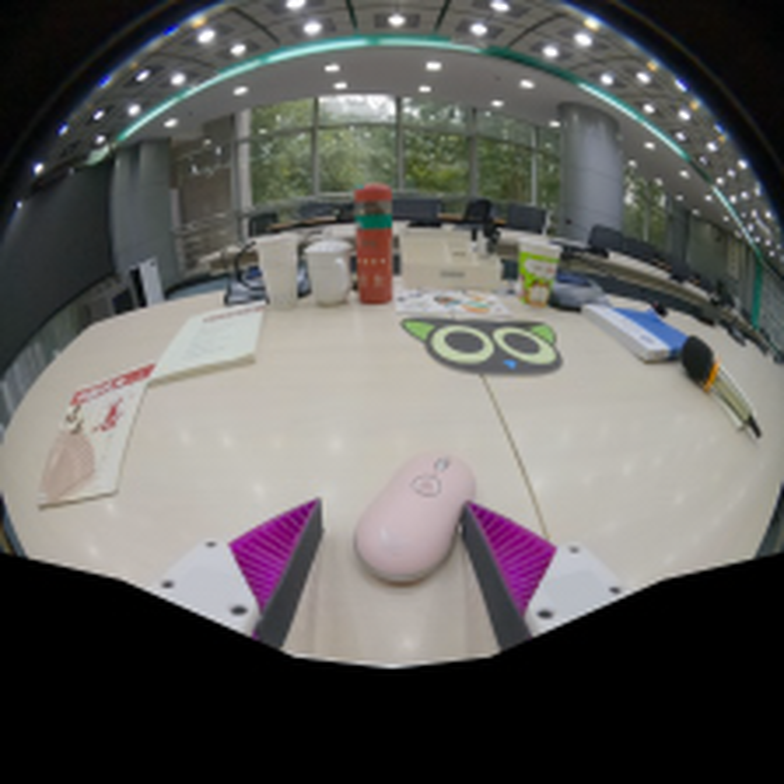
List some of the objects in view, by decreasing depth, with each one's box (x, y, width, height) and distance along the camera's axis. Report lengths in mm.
1. beige storage box: [399, 228, 101, 62]; 627 mm
2. sticker sheet: [396, 290, 115, 28]; 547 mm
3. white ceramic mug: [304, 242, 46, 62]; 489 mm
4. white ceramic mug: [256, 234, 42, 74]; 475 mm
5. red bottle: [354, 182, 38, 122]; 442 mm
6. white notebook: [150, 304, 112, 81]; 428 mm
7. black cat-face mat: [402, 318, 162, 56]; 409 mm
8. pink computer mouse: [354, 452, 122, 129]; 154 mm

